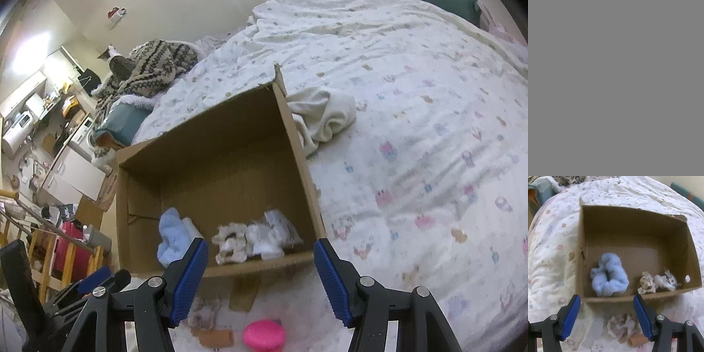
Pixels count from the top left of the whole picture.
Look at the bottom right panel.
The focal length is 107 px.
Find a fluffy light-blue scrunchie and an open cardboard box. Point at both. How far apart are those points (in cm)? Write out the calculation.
Fluffy light-blue scrunchie: pixel (609, 277), depth ≈ 22.6 cm
Open cardboard box: pixel (693, 247), depth ≈ 20.8 cm
Difference in the image plane ≈ 23.4 cm
Depth difference = 22.6 - 20.8 = 1.8 cm
Distance = √(difference in the image plane² + depth difference²) = √(23.4² + 1.8²) = 23.5 cm
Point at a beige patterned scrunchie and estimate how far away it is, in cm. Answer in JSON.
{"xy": [622, 326], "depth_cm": 19.7}
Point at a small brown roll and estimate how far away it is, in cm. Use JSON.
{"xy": [638, 340], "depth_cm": 18.2}
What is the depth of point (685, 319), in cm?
20.3
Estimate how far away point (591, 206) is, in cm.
19.0
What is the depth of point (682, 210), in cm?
62.0
